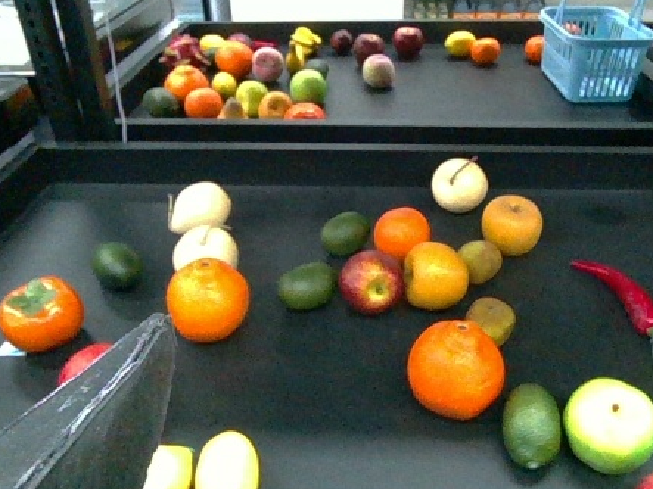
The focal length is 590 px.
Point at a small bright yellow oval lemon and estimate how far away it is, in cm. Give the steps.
Pixel: (226, 475)
Edges: (195, 475), (260, 475)
Size in pixels = 260 - 195 = 65 px
Actual size: about 5.5 cm
Depth = focal length * actual size / size in pixels = 590 * 5.5 / 65 = 49.9 cm
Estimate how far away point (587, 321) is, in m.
0.710
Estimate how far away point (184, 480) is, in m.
0.499
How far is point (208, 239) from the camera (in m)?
0.751
